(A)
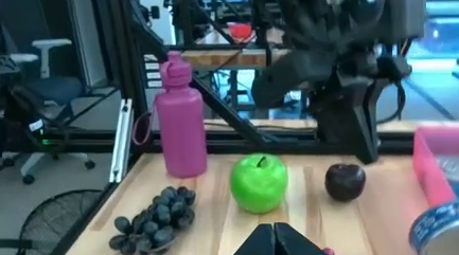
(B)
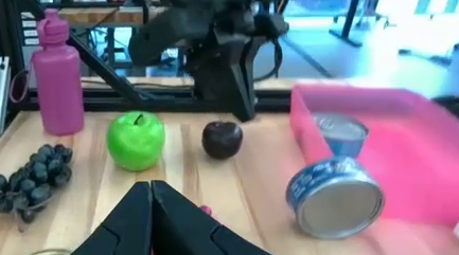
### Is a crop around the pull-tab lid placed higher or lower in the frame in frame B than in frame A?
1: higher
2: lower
1

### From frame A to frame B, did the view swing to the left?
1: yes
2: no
2

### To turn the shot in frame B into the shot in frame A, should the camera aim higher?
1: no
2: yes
2

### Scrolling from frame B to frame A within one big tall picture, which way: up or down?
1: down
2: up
2

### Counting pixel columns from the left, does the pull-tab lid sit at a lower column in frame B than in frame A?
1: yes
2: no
1

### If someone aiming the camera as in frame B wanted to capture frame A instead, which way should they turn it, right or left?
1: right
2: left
2

